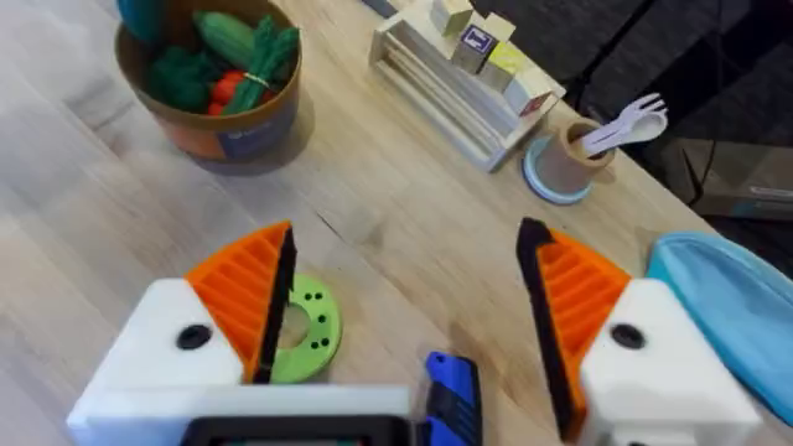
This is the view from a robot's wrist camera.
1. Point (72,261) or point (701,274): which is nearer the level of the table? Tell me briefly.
Point (72,261) is lower.
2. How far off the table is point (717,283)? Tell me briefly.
Its height is 5.2 cm.
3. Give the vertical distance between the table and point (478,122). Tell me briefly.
Its height is 3.1 cm.
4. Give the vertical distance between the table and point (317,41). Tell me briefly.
Its height is 0.0 cm.
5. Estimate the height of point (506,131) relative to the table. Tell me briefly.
It's 4.1 cm up.
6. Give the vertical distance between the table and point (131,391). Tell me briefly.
It's 31.1 cm up.
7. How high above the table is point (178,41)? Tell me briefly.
Its height is 5.6 cm.
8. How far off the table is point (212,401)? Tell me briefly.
Its height is 31.7 cm.
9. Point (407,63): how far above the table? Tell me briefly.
It's 2.6 cm up.
